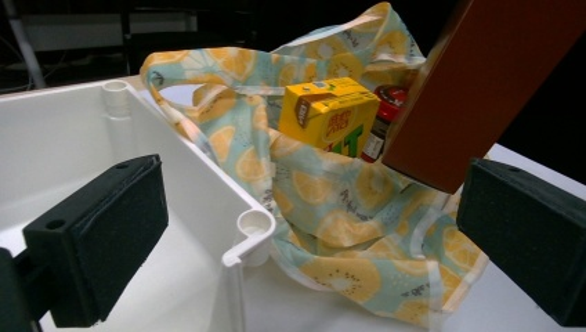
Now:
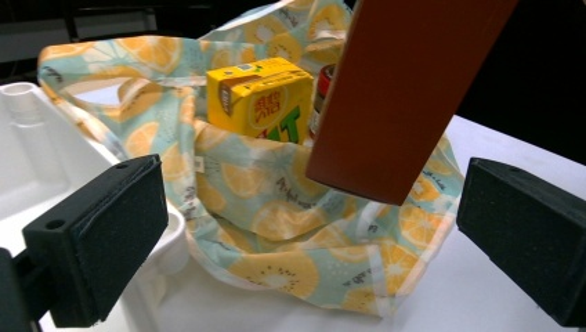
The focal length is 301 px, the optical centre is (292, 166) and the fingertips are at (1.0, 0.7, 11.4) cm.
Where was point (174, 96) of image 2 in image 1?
[246, 103]
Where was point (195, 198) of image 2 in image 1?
[272, 200]
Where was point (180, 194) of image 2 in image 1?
[259, 195]
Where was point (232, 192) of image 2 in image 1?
[301, 199]
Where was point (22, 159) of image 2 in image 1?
[106, 148]
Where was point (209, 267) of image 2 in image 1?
[283, 264]
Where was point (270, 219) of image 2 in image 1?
[333, 226]
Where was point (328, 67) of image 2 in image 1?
[381, 87]
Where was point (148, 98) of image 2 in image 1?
[224, 104]
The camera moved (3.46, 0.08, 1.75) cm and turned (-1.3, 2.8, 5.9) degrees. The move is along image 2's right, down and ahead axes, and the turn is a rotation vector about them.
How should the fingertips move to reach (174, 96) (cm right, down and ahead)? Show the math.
Same point in image 1: (246, 103)
Lens distortion: small
Without the rotation = (246, 103) rotated by (1.3, -2.8, -5.9) degrees = (224, 101)
Disparity in x = 224 - 174 = 50 px
Pixels from centre = 224 - 292 = -68 px
Depth = (focal length * move right - pixels from centre * move ahead) / disparity = (301 * 3.46 - (-68) * 1.75) / 50 = (1041.46 - (-119)) / 50 = 1160.46 / 50 = 23.2 cm
Right of the camera = (x - centre x) * depth / focal length = (174 - 292) * 23.2 / 301 = -9.1 cm
Down from the camera = (y - centre y) * depth / focal length = (96 - 166) * 23.2 / 301 = -5.4 cm
Offset = (right, down, depth) - fingertips = (-9.1, -5.4, 23.2) - (1.0, 0.7, 11.4) = (-10.1, -6.1, 11.8) cm
Would closing now pinch that exact spot? no
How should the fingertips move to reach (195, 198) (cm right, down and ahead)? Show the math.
Same point in image 1: (272, 200)
Lens distortion: small
Without the rotation = (272, 200) rotated by (1.3, -2.8, -5.9) degrees = (261, 196)
Disparity in x = 261 - 195 = 66 px
Pixels from centre = 261 - 292 = -31 px
Depth = (focal length * move right - pixels from centre * move ahead) / disparity = (301 * 3.46 - (-31) * 1.75) / 66 = (1041.46 - (-54.25)) / 66 = 1095.71 / 66 = 16.6 cm
Right of the camera = (x - centre x) * depth / focal length = (195 - 292) * 16.6 / 301 = -5.3 cm
Down from the camera = (y - centre y) * depth / focal length = (198 - 166) * 16.6 / 301 = 1.8 cm
Offset = (right, down, depth) - fingertips = (-5.3, 1.8, 16.6) - (1.0, 0.7, 11.4) = (-6.3, 1.1, 5.2) cm
Would closing now pinch that exact spot? no
